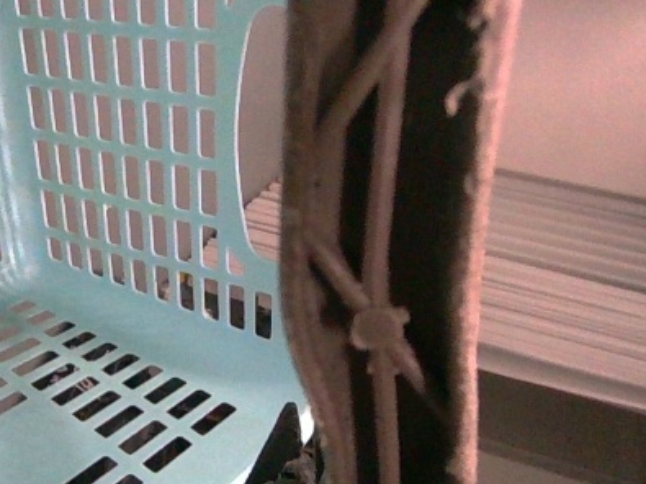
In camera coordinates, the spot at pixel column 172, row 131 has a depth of 28.8 centimeters.
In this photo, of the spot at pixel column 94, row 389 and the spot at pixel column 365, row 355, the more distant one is the spot at pixel column 94, row 389.
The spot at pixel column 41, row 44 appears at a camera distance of 30.9 centimeters.
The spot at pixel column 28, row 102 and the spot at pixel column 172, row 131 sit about 9.5 centimeters from each other.
